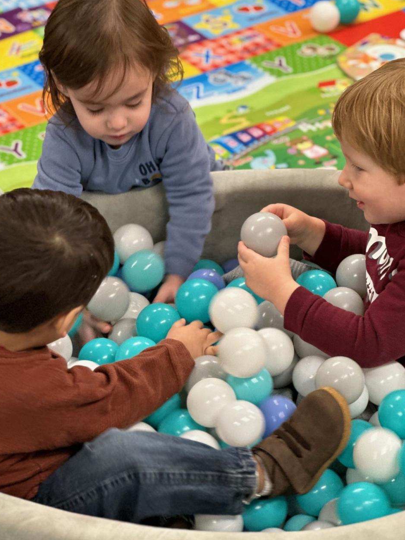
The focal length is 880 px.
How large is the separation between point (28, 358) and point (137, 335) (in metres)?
0.44

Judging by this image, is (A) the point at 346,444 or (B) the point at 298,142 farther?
(B) the point at 298,142

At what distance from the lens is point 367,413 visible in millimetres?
1262

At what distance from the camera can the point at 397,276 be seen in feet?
3.70

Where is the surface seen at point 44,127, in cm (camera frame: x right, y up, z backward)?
(-39, 35, -215)

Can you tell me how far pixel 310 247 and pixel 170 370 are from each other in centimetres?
40

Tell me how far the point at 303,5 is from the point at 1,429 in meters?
1.91

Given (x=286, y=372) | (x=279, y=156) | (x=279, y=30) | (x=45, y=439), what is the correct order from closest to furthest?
(x=45, y=439), (x=286, y=372), (x=279, y=156), (x=279, y=30)

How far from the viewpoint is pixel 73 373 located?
3.41 feet

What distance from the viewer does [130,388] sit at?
1.10 metres

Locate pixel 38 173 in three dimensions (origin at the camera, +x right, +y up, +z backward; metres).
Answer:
(-0.27, 0.16, -1.46)

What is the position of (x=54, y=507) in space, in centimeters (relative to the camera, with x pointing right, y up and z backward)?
(-17, -27, -99)

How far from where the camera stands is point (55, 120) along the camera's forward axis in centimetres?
144

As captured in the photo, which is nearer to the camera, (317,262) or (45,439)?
(45,439)

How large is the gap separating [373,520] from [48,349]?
417 mm

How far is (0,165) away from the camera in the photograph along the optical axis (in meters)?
2.03

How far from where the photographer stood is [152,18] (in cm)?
133

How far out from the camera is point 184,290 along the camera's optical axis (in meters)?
1.39

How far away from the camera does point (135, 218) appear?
5.16 feet

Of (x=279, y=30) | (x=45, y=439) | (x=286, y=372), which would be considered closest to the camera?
(x=45, y=439)

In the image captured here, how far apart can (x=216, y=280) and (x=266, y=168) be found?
22.5 inches

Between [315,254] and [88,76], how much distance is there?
0.48m
